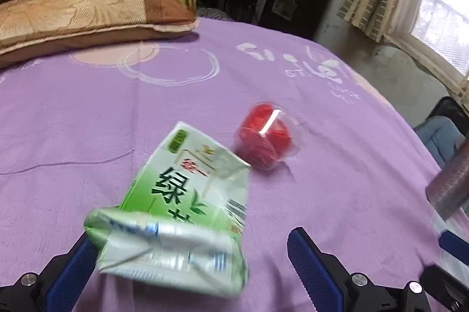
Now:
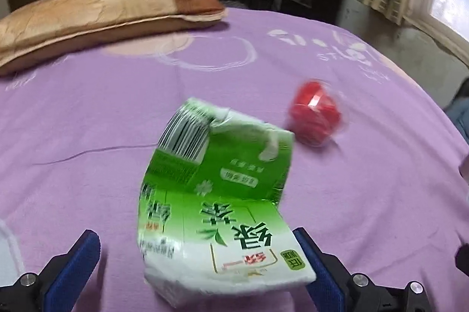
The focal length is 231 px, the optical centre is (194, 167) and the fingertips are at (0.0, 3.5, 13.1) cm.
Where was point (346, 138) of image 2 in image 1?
[298, 161]
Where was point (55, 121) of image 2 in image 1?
[17, 130]
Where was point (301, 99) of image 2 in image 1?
[250, 123]
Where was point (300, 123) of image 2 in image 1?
[247, 146]
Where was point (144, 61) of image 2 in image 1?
[106, 71]
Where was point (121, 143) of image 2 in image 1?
[73, 158]
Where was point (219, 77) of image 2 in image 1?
[176, 92]
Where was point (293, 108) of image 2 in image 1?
[242, 131]
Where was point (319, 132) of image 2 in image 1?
[266, 156]
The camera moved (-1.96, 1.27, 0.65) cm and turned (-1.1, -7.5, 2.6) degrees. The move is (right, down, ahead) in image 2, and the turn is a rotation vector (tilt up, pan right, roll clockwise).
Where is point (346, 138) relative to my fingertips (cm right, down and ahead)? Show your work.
Match in image 1: (298, 161)
Lens distortion: too large to triangulate
Estimated depth ≈ 19.1 cm
Right of the camera ≈ 14.9 cm
Down from the camera ≈ -2.8 cm
Offset = (right, down, depth) − fingertips = (14.9, -2.8, 19.1) − (0.0, 3.5, 13.1) = (14.9, -6.3, 6.0) cm
Between the fingers? no
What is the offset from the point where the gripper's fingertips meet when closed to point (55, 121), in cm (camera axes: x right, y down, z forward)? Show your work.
Match in image 1: (17, 130)
Lens distortion: large, but it mostly cancels out here
Corrected for the turn = (17, 130) rotated by (1.1, 7.5, -2.6) degrees = (59, 136)
Shift in y = 136 − 121 = 15 px
Pixels from centre = 136 − 167 = -31 px
Depth = (focal length × move down − pixels from centre × move ahead) ÷ shift = (231 × 1.27 − (-31) × 0.65) ÷ 15 = (293.37 − (-20.15)) ÷ 15 = 313.52 ÷ 15 = 20.9 cm
Right of the camera ≈ -14.7 cm
Down from the camera ≈ -4.9 cm
Offset = (right, down, depth) − fingertips = (-14.7, -4.9, 20.9) − (0.0, 3.5, 13.1) = (-14.7, -8.4, 7.8) cm
Between the fingers? no
